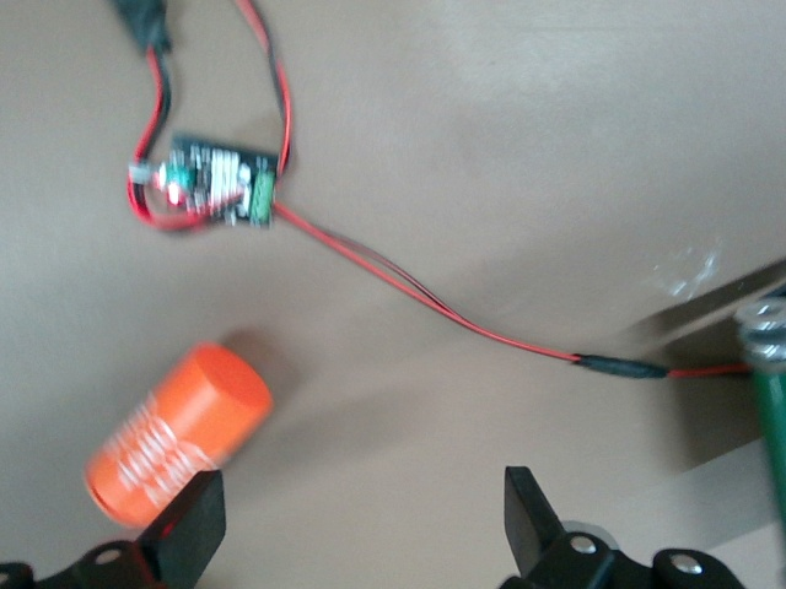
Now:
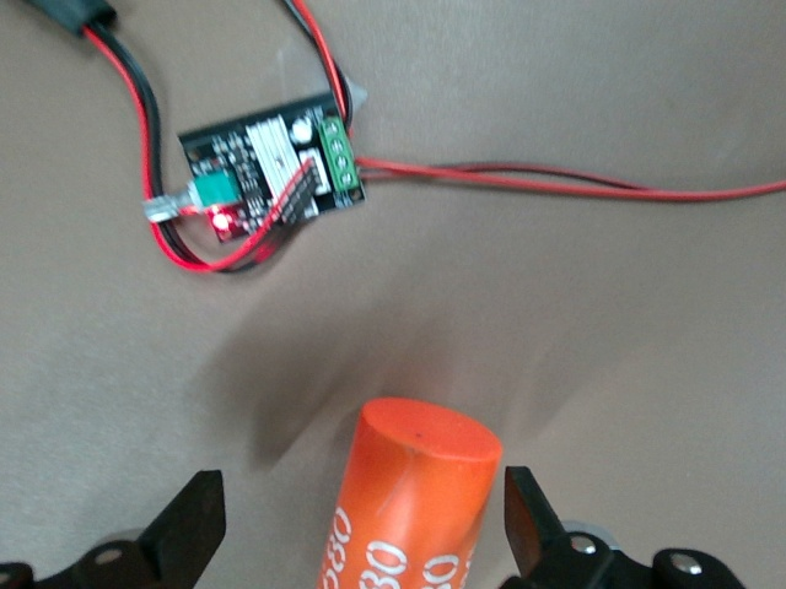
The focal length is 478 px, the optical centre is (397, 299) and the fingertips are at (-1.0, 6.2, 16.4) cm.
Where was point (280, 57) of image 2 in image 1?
[257, 115]
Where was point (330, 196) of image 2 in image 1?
[248, 218]
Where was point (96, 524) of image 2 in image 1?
out of view
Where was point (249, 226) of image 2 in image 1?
[190, 210]
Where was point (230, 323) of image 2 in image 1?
[151, 259]
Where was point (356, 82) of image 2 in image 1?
[298, 152]
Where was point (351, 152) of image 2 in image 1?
[270, 198]
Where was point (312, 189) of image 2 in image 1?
[236, 208]
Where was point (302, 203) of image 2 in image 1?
[227, 213]
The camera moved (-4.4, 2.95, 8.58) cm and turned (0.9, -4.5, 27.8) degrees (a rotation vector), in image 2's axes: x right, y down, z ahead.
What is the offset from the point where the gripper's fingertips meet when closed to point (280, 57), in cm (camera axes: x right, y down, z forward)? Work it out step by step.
In image 1: (257, 115)
Lens distortion: small
Without the rotation = (257, 115) rotated by (-0.9, 4.5, -27.8) degrees = (231, 203)
Disparity in y = 203 - 57 = 146 px
Pixels from centre = 203 - 299 = -96 px
Depth = (focal length × move down - pixels from centre × move ahead) / disparity = (478 × 2.95 - (-96) × 8.58) / 146 = (1410.1 - (-823.68)) / 146 = 2233.78 / 146 = 15.3 cm
Right of the camera ≈ -3.8 cm
Down from the camera ≈ -7.9 cm
Offset = (right, down, depth) - fingertips = (-3.8, -7.9, 15.3) - (-1.0, 6.2, 16.4) = (-2.8, -14.1, -1.1) cm
Is that point where the fingertips would close? no
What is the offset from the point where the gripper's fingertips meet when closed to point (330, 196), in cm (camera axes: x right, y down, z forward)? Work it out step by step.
In image 1: (248, 218)
Lens distortion: small
Without the rotation = (248, 218) rotated by (-0.9, 4.5, -27.8) degrees = (269, 295)
Disparity in y = 295 - 196 = 99 px
Pixels from centre = 295 - 299 = -4 px
Depth = (focal length × move down - pixels from centre × move ahead) / disparity = (478 × 2.95 - (-4) × 8.58) / 99 = (1410.1 - (-34.32)) / 99 = 1444.42 / 99 = 14.6 cm
Right of the camera = (x - centre x) × depth / focal length = (330 - 397) × 14.6 / 478 = -2.0 cm
Down from the camera = (y - centre y) × depth / focal length = (196 - 299) × 14.6 / 478 = -3.1 cm
Offset = (right, down, depth) - fingertips = (-2.0, -3.1, 14.6) - (-1.0, 6.2, 16.4) = (-1.0, -9.3, -1.8) cm
Is that point where the fingertips would close? no
